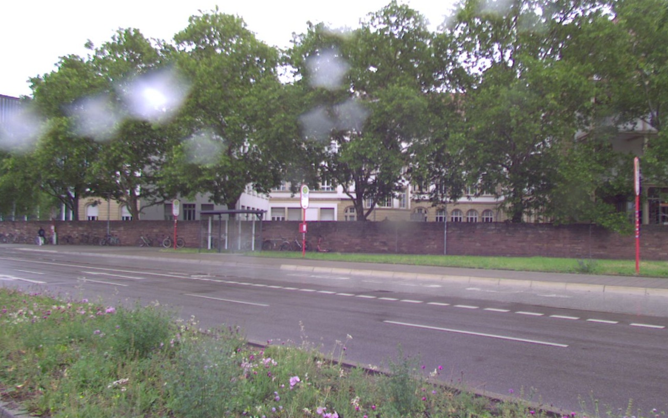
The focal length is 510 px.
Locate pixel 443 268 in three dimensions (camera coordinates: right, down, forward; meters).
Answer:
(4.29, 2.24, 19.85)

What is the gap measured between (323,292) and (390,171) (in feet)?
68.9

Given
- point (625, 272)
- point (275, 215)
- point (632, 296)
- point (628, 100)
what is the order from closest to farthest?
point (632, 296) → point (625, 272) → point (628, 100) → point (275, 215)

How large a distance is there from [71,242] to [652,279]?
155 ft

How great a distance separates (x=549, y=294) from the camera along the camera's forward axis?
1322 centimetres

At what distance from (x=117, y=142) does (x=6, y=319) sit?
32.6m

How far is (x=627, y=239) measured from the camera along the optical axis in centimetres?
3298

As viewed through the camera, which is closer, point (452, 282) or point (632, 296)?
point (632, 296)

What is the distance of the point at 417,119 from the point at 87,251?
1097 inches

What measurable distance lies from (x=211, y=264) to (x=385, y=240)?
1489cm

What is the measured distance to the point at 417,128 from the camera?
1177 inches

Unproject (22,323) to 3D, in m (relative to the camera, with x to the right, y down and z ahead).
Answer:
(-3.86, 1.38, 6.69)

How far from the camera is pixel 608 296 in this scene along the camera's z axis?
42.4 ft

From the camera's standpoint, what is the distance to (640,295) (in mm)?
12558

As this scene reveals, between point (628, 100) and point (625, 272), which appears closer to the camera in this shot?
point (625, 272)

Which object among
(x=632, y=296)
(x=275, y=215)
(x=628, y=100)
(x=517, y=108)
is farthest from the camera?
(x=275, y=215)

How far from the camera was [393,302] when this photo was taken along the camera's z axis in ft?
38.9

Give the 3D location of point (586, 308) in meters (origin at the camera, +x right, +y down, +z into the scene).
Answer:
(5.49, 2.10, 10.80)

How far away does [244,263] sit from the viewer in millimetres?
24327

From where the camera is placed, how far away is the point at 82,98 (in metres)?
40.7

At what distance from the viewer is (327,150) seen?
33.9 meters

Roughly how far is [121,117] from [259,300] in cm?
2982

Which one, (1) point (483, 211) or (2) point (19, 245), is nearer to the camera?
(2) point (19, 245)
